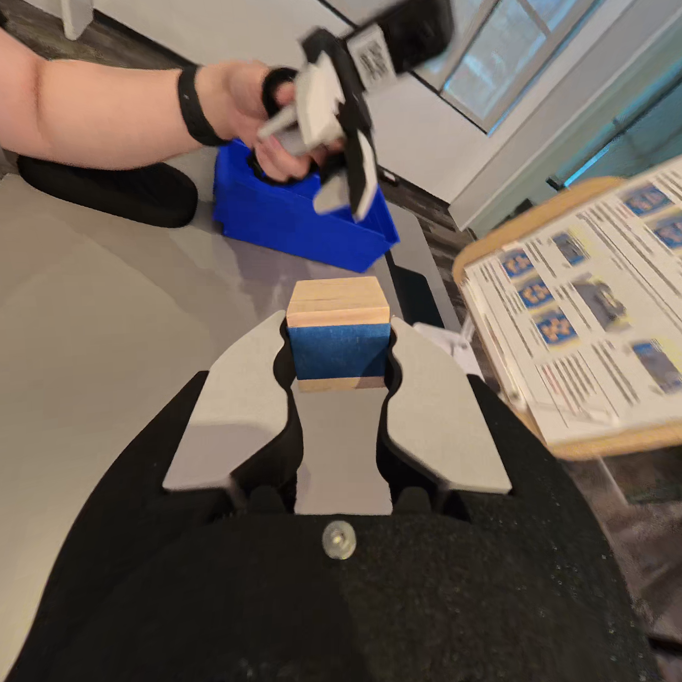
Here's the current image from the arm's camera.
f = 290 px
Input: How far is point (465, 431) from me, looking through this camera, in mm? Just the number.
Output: 73
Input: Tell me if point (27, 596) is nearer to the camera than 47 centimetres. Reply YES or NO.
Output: YES
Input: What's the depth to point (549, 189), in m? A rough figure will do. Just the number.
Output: 3.51
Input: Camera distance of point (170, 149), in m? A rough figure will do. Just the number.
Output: 0.31
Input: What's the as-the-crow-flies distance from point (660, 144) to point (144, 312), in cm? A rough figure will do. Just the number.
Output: 539
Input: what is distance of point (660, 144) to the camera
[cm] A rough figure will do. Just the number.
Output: 330
